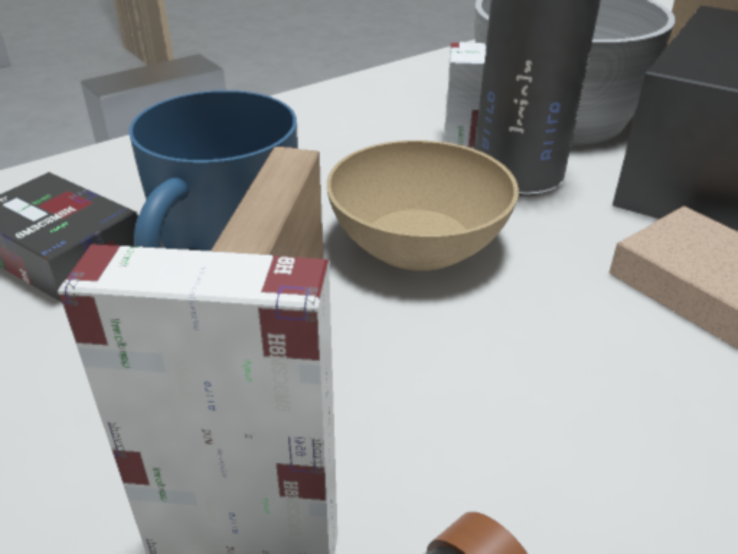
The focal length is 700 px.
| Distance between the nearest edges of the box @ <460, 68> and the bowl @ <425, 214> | 0.052 m |
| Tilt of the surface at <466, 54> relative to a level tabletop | 1 deg |
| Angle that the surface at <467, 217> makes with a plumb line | 45 deg |
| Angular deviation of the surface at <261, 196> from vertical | 90 deg |
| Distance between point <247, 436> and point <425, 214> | 0.220 m |
